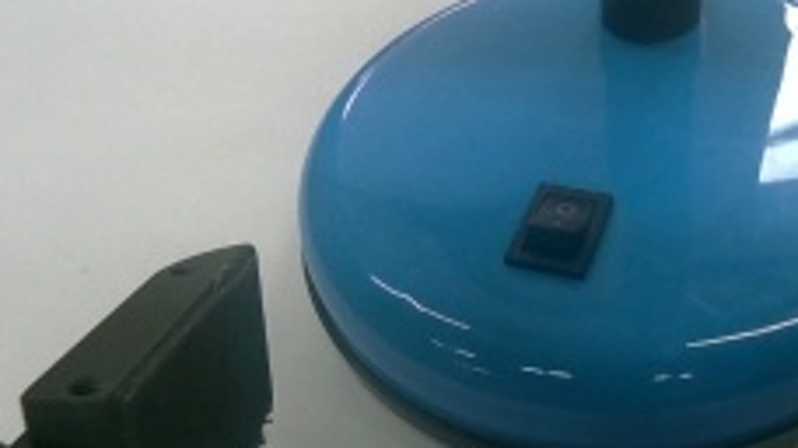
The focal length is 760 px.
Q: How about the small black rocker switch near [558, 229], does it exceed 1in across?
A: No.
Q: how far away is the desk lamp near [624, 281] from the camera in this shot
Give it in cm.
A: ~13.7cm.
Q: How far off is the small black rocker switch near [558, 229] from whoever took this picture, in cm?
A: ~14.1cm.
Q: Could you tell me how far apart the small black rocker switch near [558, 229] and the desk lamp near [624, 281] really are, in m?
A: ~0.016m.
